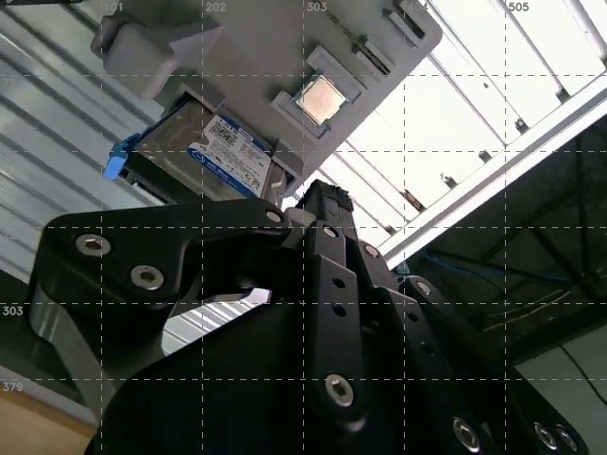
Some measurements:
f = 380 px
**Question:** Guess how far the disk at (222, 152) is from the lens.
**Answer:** 277 millimetres

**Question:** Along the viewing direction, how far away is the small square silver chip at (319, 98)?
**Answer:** 321 millimetres

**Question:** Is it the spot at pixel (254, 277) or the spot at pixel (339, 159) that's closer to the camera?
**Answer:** the spot at pixel (254, 277)

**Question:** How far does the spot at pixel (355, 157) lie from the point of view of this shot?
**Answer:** 371 millimetres

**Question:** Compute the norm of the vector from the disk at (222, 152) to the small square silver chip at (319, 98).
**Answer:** 102 millimetres

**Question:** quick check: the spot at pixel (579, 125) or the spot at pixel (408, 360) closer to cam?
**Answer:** the spot at pixel (408, 360)

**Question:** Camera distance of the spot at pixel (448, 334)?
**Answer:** 107 millimetres

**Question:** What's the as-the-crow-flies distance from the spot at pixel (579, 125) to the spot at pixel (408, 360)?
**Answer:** 370 millimetres

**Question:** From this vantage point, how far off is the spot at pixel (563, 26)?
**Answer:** 303 millimetres

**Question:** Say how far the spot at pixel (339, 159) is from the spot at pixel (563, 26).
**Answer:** 212 millimetres

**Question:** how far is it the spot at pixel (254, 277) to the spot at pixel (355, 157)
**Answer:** 279 millimetres

